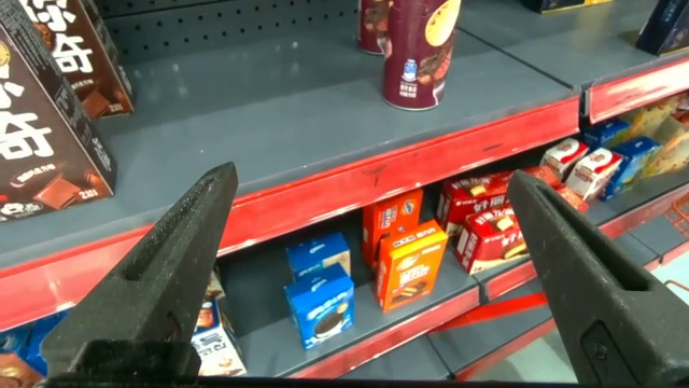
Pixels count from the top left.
From the maroon chips can seen at x=58, y=167, how far is the red shelf lip seen at x=622, y=95?
[A] 28.5 cm
[B] 58.4 cm
Answer: [B] 58.4 cm
Looking at the picture, what's the actual width of the dark blue box seen at x=321, y=292?
[A] 9.6 cm
[B] 14.2 cm
Answer: [A] 9.6 cm
Estimate depth: the maroon chips can seen at x=58, y=167.
[A] 3.7 cm
[B] 6.9 cm
[C] 23.9 cm
[D] 12.8 cm
Answer: [C] 23.9 cm
Say the depth of the dark blue box seen at x=321, y=292.
[A] 26.7 cm
[B] 53.3 cm
[C] 13.3 cm
Answer: [B] 53.3 cm
